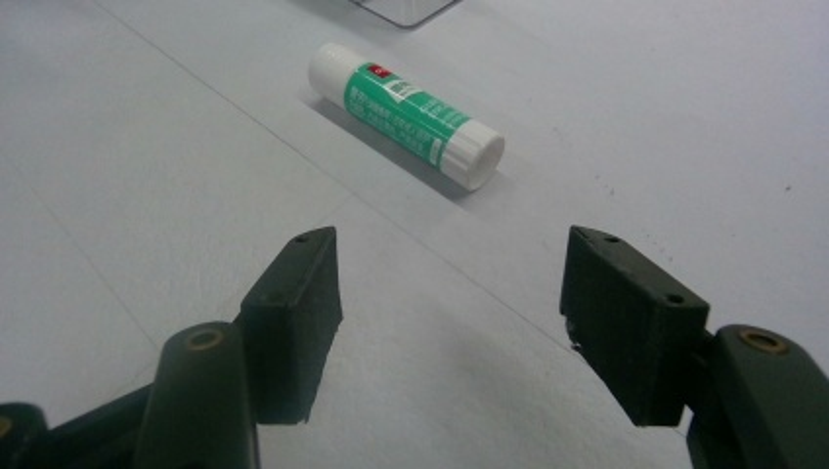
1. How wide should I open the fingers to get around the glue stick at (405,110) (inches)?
0.9 inches
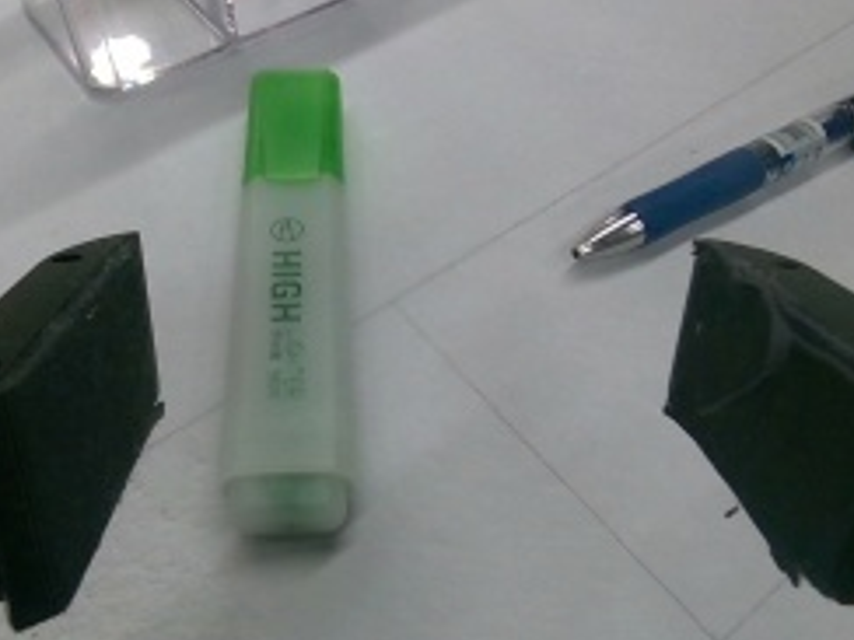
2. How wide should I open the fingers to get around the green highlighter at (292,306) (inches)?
0.9 inches
